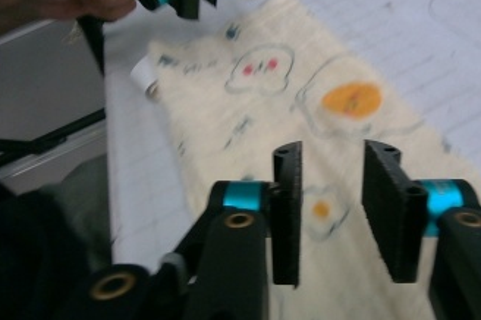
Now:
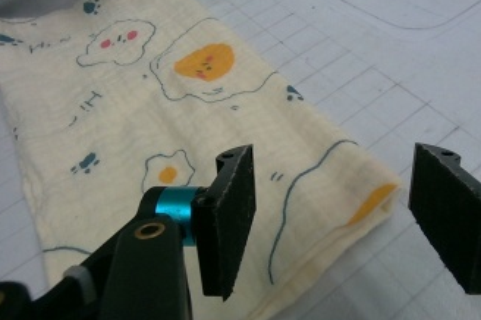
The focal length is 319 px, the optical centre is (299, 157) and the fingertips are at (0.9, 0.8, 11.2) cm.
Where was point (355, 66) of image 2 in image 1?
out of view
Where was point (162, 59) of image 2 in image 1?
[307, 92]
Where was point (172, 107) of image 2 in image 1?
[321, 142]
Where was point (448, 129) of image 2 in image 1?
out of view
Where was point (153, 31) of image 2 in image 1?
[292, 60]
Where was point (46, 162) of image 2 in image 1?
[207, 178]
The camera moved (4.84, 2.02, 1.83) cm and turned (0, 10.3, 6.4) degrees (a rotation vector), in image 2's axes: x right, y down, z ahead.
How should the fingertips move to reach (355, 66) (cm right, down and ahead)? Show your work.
Match in image 1: out of view, so can't triangulate
Depth ≈ 18.0 cm
Right of the camera = (x - centre x) · depth / focal length = (355 - 299) · 18.0 / 319 = 3.2 cm
Down from the camera = (y - centre y) · depth / focal length = (66 - 157) · 18.0 / 319 = -5.1 cm
Offset = (right, down, depth) - fingertips = (3.2, -5.1, 18.0) - (0.9, 0.8, 11.2) = (2.3, -5.9, 6.8) cm
If I closed now, would that point be between the fingertips? no
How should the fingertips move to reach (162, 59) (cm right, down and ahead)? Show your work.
Match in image 1: (307, 92)
Lens distortion: small
With the camera's turn undone = (307, 92) rotated by (0, -10.3, -6.4) degrees = (242, 94)
Parallax in x = 242 - 162 = 80 px
Pixels from centre = 242 - 299 = -57 px
Depth = (focal length · move right - pixels from centre · move ahead) / parallax = (319 · 4.84 - (-57) · 1.83) / 80 = (1543.96 - (-104.31)) / 80 = 1648.27 / 80 = 20.6 cm
Right of the camera = (x - centre x) · depth / focal length = (162 - 299) · 20.6 / 319 = -8.8 cm
Down from the camera = (y - centre y) · depth / focal length = (59 - 157) · 20.6 / 319 = -6.3 cm
Offset = (right, down, depth) - fingertips = (-8.8, -6.3, 20.6) - (0.9, 0.8, 11.2) = (-9.7, -7.1, 9.4) cm
If I closed now, would that point be between the fingertips? no
